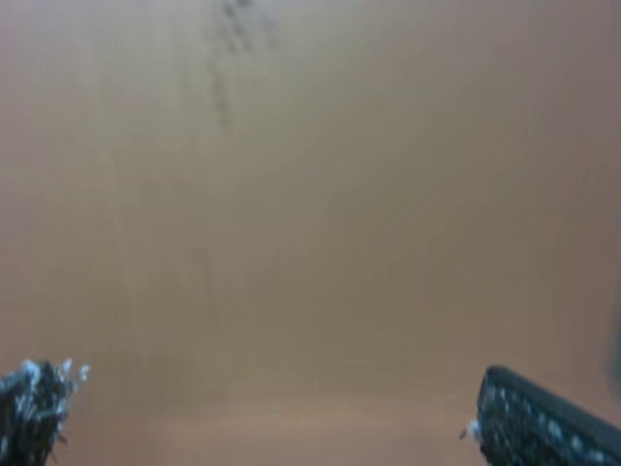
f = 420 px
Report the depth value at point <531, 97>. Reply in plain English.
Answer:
Relative to the camera, point <531, 97> sits at a depth of 61.9 cm.
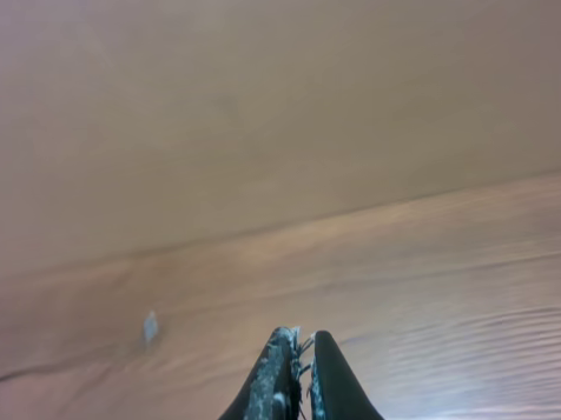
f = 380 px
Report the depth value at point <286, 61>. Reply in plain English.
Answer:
Relative to the camera, point <286, 61> sits at a depth of 54.2 cm.
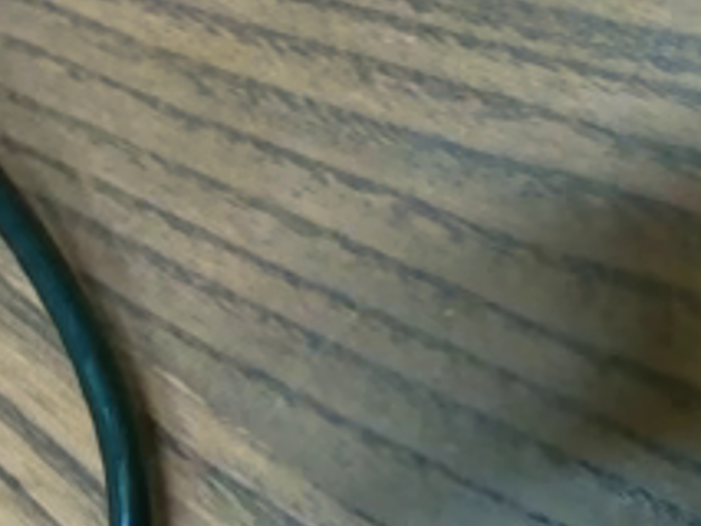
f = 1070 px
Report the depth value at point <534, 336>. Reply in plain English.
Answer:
Relative to the camera, point <534, 336> sits at a depth of 10.0 cm.
